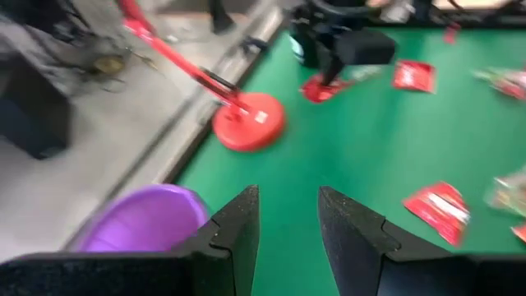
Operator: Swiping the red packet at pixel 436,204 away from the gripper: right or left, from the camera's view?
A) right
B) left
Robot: A
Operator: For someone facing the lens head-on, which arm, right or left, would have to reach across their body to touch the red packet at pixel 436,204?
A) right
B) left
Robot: A
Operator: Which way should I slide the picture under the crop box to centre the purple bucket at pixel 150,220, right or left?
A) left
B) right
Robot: B
